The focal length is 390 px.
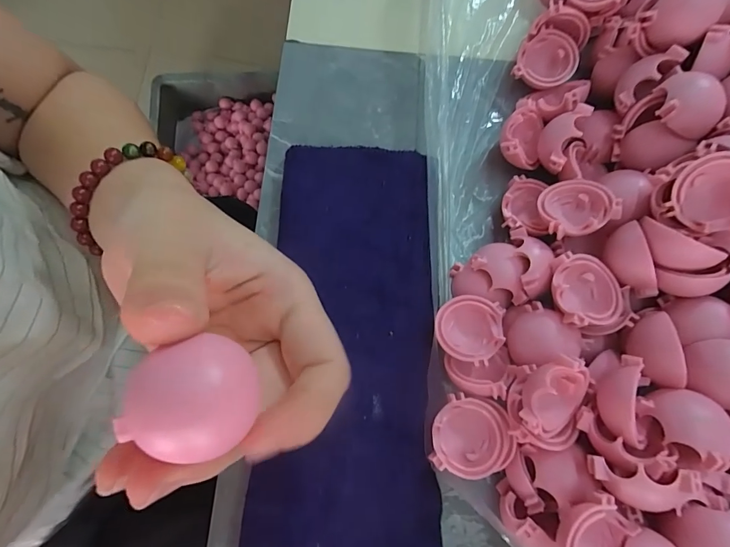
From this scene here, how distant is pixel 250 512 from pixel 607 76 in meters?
0.27

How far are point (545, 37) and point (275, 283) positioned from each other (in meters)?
0.19

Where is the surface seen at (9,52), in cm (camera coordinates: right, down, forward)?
(-19.4, -12.1, 21.3)

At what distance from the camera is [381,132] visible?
0.687 feet

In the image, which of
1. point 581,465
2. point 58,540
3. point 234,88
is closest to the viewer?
point 581,465

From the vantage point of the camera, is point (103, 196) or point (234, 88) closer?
point (103, 196)

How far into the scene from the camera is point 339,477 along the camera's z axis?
0.16m

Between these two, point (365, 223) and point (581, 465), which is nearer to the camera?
point (581, 465)

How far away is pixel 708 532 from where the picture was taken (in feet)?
0.45

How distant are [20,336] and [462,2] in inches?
11.35

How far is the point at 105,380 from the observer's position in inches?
10.78

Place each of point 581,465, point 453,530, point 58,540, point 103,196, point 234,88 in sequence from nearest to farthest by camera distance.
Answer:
point 581,465 → point 453,530 → point 103,196 → point 58,540 → point 234,88

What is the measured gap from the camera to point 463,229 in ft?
0.65

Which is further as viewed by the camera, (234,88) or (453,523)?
(234,88)

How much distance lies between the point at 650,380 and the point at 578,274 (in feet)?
0.16

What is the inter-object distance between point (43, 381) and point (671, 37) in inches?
13.98

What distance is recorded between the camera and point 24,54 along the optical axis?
0.22m

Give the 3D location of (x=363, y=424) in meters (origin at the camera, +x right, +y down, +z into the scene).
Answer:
(-0.001, 0.067, 0.172)

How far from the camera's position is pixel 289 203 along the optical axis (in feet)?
0.63

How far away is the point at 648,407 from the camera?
146 millimetres

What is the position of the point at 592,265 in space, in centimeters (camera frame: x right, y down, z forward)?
(9.6, -0.3, 16.5)

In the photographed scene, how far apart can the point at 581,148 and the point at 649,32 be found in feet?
0.18

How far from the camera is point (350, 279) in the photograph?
18.7cm
